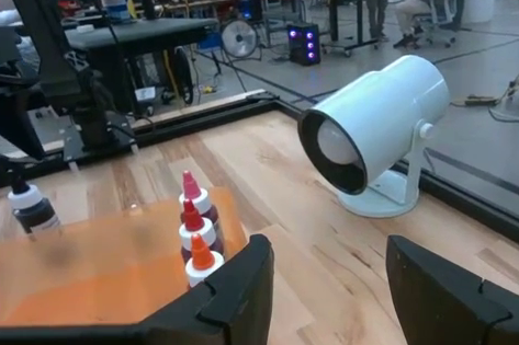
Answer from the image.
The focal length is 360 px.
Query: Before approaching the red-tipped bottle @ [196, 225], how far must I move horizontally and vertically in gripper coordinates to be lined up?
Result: Left 9.0 centimetres, down 7.2 centimetres
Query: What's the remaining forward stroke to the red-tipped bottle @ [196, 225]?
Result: 15.9 centimetres
